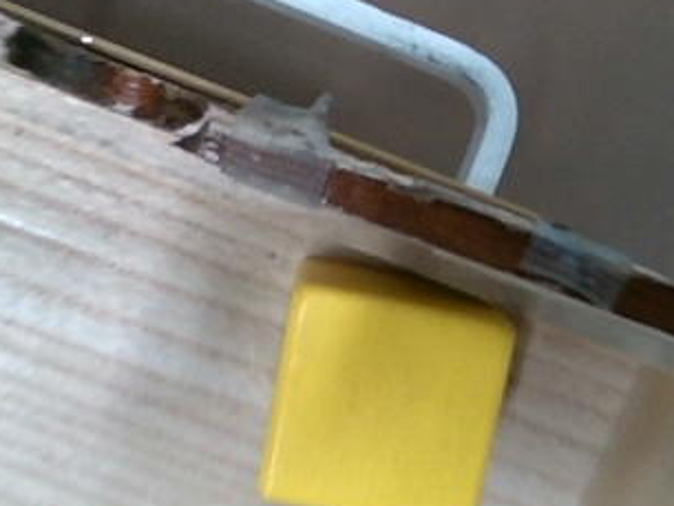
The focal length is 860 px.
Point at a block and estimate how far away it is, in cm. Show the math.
Position in the image: (390, 396)
Edges: (276, 374), (497, 419)
Apparent span = √((497 − 276)² + (419 − 374)²) = 226 px
Real span ≈ 5.1 cm
Distance from the camera = focal length × real span ÷ apparent span = 860 × 5.1 ÷ 226 = 19.4 cm
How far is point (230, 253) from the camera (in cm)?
23.6
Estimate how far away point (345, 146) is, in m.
0.176
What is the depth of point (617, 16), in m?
0.328
